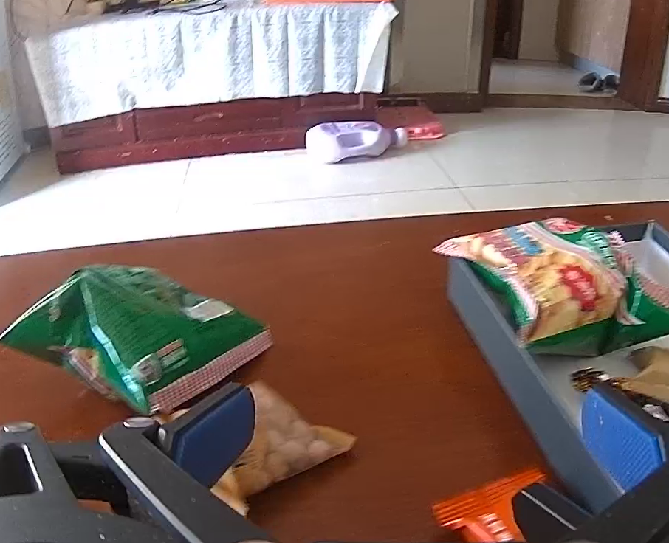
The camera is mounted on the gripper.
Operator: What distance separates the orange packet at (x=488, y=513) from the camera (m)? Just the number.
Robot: 0.212
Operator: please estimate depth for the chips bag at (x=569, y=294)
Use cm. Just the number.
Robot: 26.2
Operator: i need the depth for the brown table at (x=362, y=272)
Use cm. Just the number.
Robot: 41.0
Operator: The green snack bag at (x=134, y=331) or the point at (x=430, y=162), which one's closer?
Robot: green snack bag at (x=134, y=331)
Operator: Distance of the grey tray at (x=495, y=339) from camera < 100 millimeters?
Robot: no
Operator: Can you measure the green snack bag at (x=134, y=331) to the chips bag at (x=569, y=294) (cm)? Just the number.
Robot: 22.3
